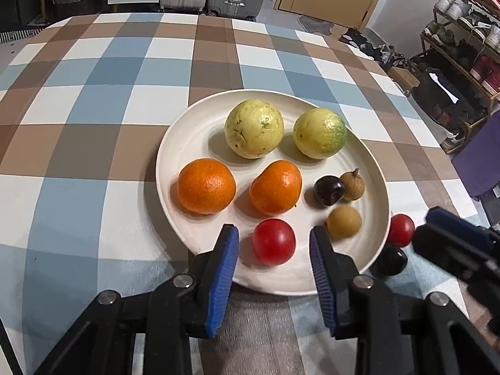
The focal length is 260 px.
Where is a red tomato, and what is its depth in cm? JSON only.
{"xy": [273, 240], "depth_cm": 15.3}
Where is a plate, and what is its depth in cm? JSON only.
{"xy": [194, 136], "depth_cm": 21.7}
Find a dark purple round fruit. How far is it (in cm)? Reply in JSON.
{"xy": [329, 189], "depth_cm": 20.7}
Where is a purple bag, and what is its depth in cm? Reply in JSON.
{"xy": [493, 162], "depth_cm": 98.3}
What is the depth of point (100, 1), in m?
1.158
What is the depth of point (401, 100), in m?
0.434
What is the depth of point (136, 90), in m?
0.249
